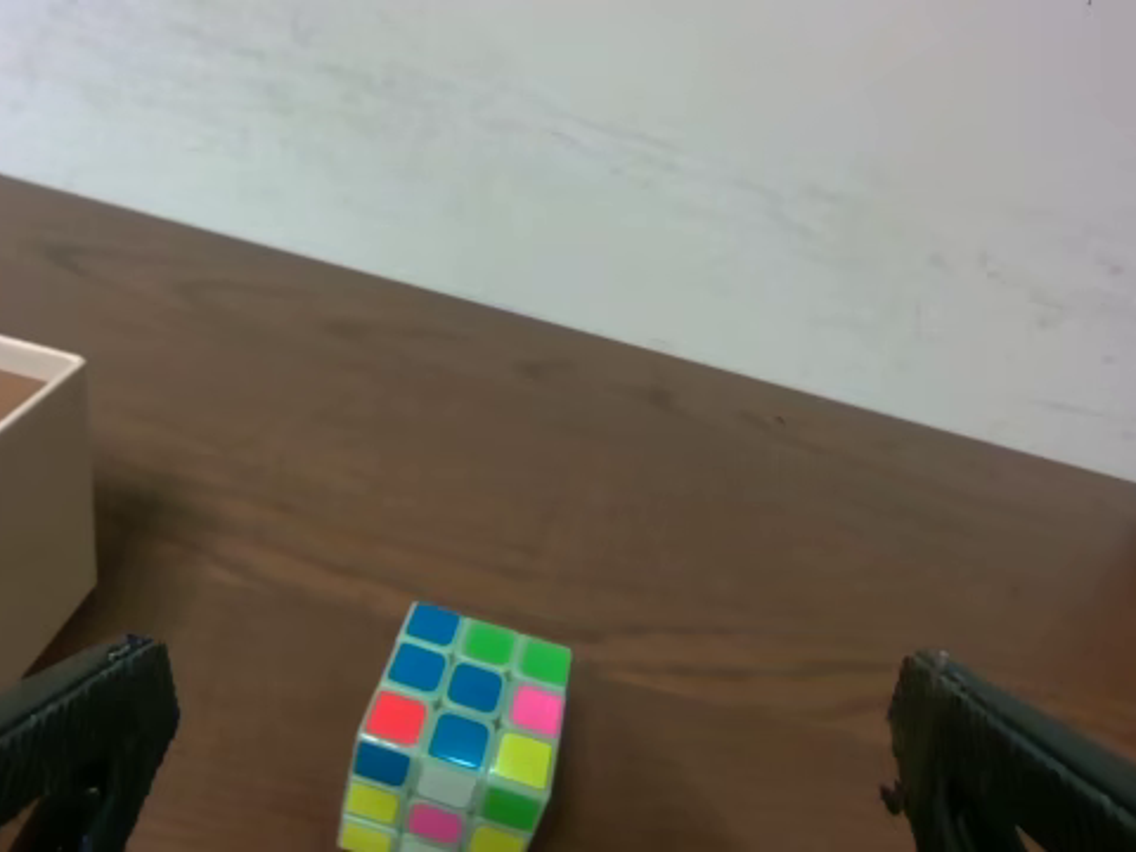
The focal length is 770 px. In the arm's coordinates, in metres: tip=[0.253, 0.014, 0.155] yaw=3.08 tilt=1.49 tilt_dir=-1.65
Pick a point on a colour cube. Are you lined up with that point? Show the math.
Colour cube: pixel (455, 749)
Going straight down, the gripper lands: below the picture
Offset right in the picture ≈ 0.001 m
Offset up in the picture ≈ 0.076 m
Picture right, in the arm's axes = (cos(yaw), sin(yaw)) = (cos(3.08), sin(3.08)) = (-0.998, 0.062)
Picture up, in the arm's axes = (-sin(yaw), cos(yaw)) = (-0.062, -0.998)
Move = offset right × picture right + offset up × picture up = 0.001 × (-0.998, 0.062) + 0.076 × (-0.062, -0.998) = (-0.006, -0.076) m
New position = tip + move = (0.253, 0.014) + (-0.006, -0.076) = (0.247, -0.062) m
Distance to move = √((-0.006)² + (-0.076)²) = 0.076 m
Lined up (within 0.02 m)? 0.076 ≥ 0.02, so no
